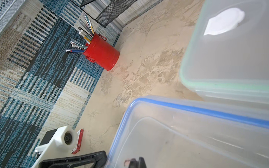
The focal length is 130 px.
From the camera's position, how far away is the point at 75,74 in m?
0.64

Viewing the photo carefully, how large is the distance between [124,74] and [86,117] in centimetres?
22.9

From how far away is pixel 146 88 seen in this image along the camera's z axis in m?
0.32

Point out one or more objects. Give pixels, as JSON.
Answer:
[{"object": "frosted box", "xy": [253, 49]}, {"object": "lunch box", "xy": [233, 118]}]

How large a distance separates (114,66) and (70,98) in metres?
0.27

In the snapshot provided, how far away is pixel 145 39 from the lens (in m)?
0.46

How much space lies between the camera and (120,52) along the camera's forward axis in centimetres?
57.8

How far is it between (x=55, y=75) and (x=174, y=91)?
1.815 ft

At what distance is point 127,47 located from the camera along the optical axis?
54.0 centimetres

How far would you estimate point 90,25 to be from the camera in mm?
519

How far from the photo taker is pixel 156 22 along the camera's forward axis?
45.6 cm

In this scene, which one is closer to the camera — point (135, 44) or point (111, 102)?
point (111, 102)

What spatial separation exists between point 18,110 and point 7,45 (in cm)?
23.4

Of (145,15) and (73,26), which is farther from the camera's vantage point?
(73,26)

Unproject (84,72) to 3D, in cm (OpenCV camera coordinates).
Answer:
(-24.8, -5.0, 66.2)

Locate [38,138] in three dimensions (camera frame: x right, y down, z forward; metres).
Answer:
(-0.412, 0.221, 0.549)

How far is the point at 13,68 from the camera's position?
51.7 centimetres

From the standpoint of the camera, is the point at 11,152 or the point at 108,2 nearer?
the point at 11,152
